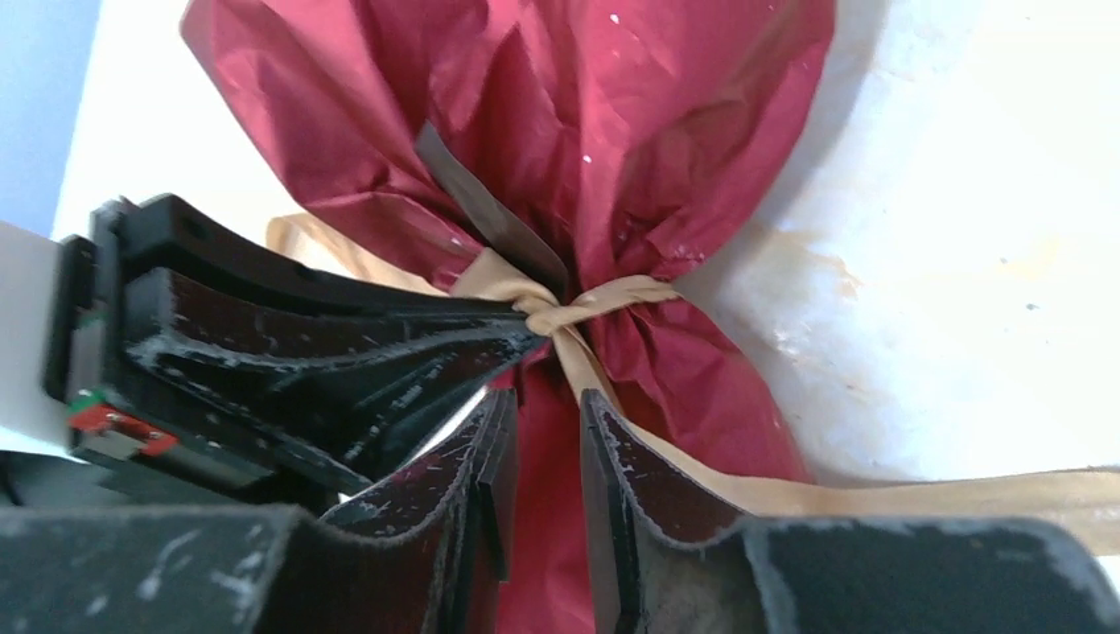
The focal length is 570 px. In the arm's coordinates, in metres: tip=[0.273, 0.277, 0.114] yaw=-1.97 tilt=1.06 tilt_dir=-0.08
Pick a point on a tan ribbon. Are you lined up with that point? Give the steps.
Tan ribbon: at (1071, 498)
Going straight down, the gripper lands at: (666, 393)
Gap right in the picture ≈ 0.128 m
Gap up in the picture ≈ -0.032 m
Picture right, in the arm's axes = (cos(yaw), sin(yaw)) = (cos(-1.97), sin(-1.97)) = (-0.389, -0.921)
Picture up, in the arm's axes = (-sin(yaw), cos(yaw)) = (0.921, -0.389)
Move = gap right × picture right + gap up × picture up = 0.128 × (-0.389, -0.921) + (-0.032) × (0.921, -0.389) = (-0.079, -0.105) m
New position = tip + move = (0.273, 0.277) + (-0.079, -0.105) = (0.194, 0.172) m
Length of the move = √((-0.079)² + (-0.105)²) = 0.131 m
Lined up (within 0.02 m)? 0.131 ≥ 0.02, so no
